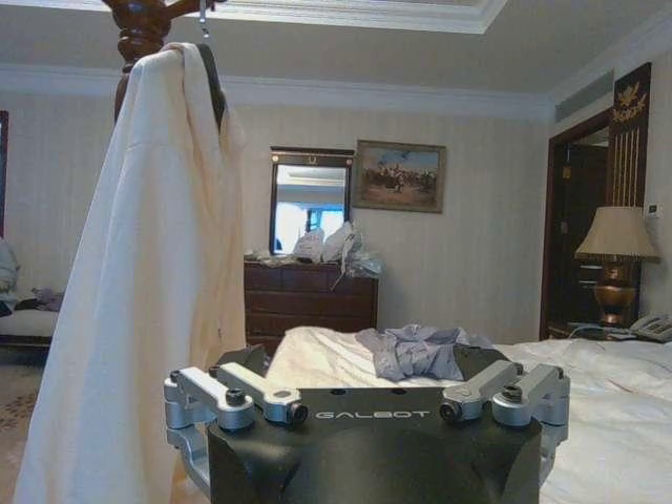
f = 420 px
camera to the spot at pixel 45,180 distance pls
366.8 centimeters

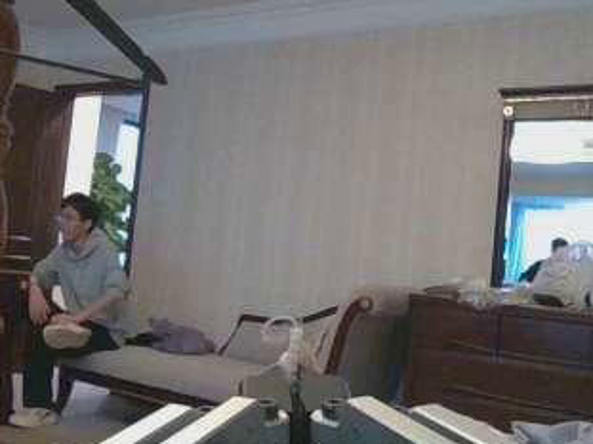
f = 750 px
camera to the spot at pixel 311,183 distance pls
422.7 centimeters

